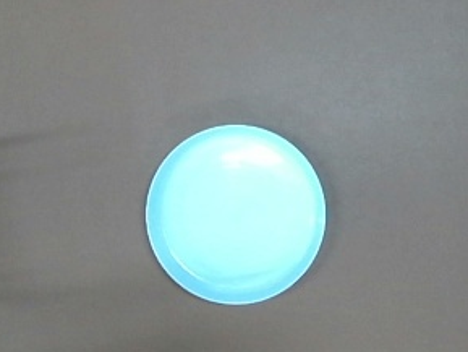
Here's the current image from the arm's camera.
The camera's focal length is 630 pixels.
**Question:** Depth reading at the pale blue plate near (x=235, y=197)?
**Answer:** That's 0.664m.

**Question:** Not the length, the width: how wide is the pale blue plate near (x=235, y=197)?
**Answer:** Probably around 0.186m.

